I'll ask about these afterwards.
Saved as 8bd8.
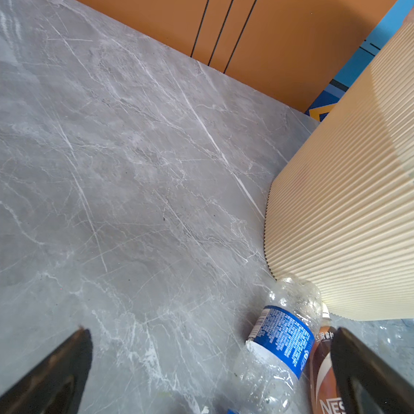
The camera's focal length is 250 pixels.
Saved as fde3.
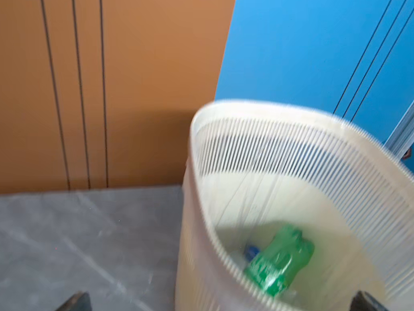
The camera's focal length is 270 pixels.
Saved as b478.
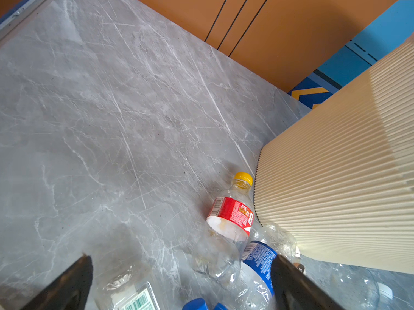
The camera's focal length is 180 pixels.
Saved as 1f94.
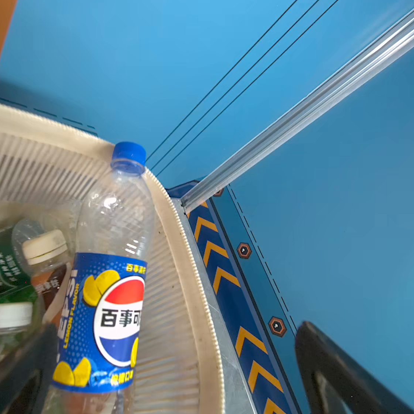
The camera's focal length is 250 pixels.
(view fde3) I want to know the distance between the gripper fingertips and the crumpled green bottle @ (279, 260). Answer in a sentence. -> The crumpled green bottle @ (279, 260) is located 13.1 inches from the end effector's fingertips.
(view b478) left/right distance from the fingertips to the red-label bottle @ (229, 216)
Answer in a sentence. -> To line the gripper up with the red-label bottle @ (229, 216), it needs to move 2.6 inches right.
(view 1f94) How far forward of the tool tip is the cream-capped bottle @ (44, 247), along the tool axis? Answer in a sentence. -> Looking down the gripper's axis, the fingertips are behind the cream-capped bottle @ (44, 247) by 4.9 inches.
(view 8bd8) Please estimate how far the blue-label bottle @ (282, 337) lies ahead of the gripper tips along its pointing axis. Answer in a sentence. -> The forward distance from the fingertips along the approach axis to the blue-label bottle @ (282, 337) is 3.8 inches.
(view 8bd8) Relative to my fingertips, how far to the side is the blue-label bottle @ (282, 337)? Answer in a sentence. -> Lining my fingers up with the blue-label bottle @ (282, 337) takes a sideways move of 2.7 inches right.
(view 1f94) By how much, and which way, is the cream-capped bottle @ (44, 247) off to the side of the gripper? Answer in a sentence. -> To line the gripper up with the cream-capped bottle @ (44, 247), it needs to move 4.7 inches left.
